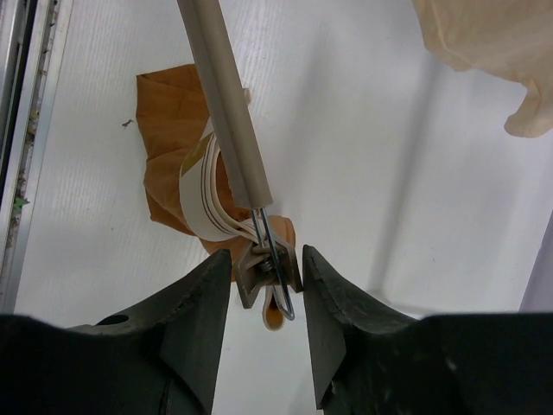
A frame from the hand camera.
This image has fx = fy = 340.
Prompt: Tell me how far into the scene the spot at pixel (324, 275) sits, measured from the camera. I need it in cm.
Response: 10.8cm

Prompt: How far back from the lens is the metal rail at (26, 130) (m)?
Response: 0.345m

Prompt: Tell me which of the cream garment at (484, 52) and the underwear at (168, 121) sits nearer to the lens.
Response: the cream garment

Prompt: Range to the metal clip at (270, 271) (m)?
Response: 0.152m

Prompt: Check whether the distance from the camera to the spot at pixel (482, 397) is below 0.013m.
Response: no

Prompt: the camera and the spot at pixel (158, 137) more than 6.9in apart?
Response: yes

